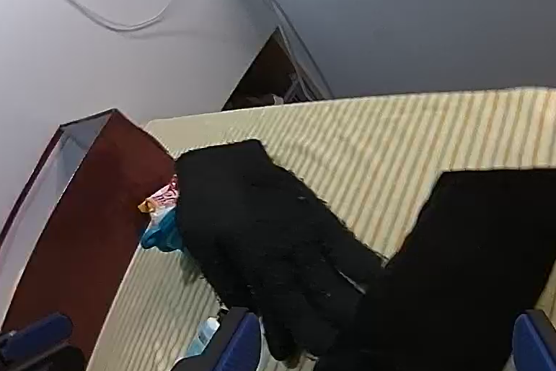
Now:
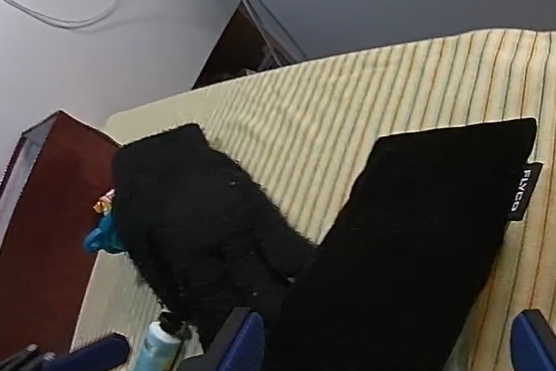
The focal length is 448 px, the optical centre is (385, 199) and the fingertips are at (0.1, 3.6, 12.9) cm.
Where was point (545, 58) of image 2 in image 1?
out of view
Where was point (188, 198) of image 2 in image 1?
[254, 207]
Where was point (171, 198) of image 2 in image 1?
[238, 206]
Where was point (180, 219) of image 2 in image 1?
[248, 225]
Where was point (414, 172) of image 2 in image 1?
[476, 203]
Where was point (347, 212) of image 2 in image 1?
[415, 232]
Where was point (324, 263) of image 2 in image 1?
[393, 274]
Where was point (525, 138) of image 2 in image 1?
out of view
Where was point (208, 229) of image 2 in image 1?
[277, 237]
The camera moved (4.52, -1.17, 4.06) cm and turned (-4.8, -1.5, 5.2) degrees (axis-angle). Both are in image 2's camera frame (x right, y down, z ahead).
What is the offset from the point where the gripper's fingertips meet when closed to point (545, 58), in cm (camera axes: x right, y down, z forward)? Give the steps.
Same point in image 1: out of view, so can't triangulate
Depth by eye: about 22.6 cm
Right of the camera: about 8.8 cm
Down from the camera: about -7.7 cm
From the fingertips = (right, down, depth) - fingertips = (8.8, -7.7, 22.6) - (0.1, 3.6, 12.9) = (8.7, -11.3, 9.7) cm
Between the fingers? no
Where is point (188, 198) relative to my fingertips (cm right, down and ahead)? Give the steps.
Same point in image 1: (254, 207)
Lens distortion: too large to triangulate
Depth by eye: about 26.4 cm
Right of the camera: about -12.5 cm
Down from the camera: about -0.1 cm
From the fingertips = (right, down, depth) - fingertips = (-12.5, -0.1, 26.4) - (0.1, 3.6, 12.9) = (-12.6, -3.7, 13.5) cm
Between the fingers? no
